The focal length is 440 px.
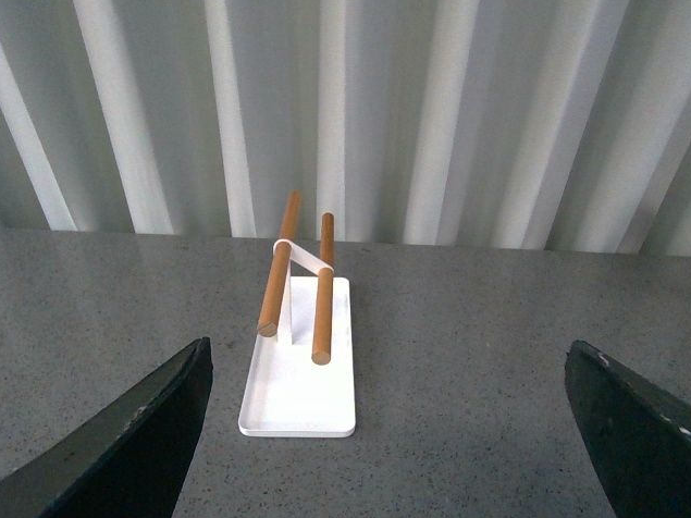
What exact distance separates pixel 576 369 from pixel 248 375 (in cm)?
39.9

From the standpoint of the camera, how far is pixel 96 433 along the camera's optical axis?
0.067m

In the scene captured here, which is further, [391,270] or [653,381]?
[391,270]

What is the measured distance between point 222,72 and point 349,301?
13.36 inches

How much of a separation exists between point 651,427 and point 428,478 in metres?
0.324

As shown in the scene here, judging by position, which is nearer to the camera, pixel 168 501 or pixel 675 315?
pixel 168 501

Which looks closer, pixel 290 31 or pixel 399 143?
pixel 290 31

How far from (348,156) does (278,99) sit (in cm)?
12.5

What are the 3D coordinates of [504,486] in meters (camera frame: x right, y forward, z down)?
(0.132, 0.355, 0.189)

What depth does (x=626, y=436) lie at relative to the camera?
8.0 cm

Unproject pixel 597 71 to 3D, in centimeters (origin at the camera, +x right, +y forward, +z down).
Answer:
(33.2, 56.9, -24.7)

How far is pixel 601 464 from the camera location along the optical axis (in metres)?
0.087

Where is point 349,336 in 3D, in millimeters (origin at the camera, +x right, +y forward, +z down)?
(5, 504, 90)

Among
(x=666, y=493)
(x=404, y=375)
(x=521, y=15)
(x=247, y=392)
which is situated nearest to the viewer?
(x=666, y=493)

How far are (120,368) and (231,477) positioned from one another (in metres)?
0.187

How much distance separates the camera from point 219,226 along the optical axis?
0.737 metres

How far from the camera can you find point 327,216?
0.533 meters

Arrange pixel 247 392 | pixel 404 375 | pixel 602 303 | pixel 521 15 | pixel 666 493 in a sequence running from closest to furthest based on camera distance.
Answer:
pixel 666 493 < pixel 247 392 < pixel 404 375 < pixel 521 15 < pixel 602 303

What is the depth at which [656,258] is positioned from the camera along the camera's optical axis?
715mm

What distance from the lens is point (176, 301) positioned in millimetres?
555

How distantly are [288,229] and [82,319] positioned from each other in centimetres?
29.0

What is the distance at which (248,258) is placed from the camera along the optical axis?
0.656 meters

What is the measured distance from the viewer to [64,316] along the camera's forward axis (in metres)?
0.525
